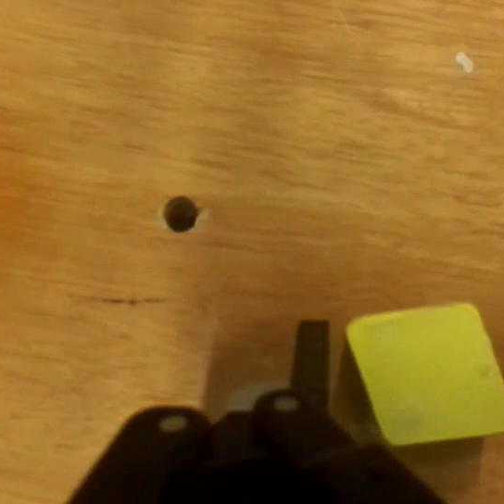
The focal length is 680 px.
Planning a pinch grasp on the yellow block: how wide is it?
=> I'd put it at 3.6 centimetres.
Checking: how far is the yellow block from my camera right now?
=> It's roughly 18.3 centimetres from the lens.
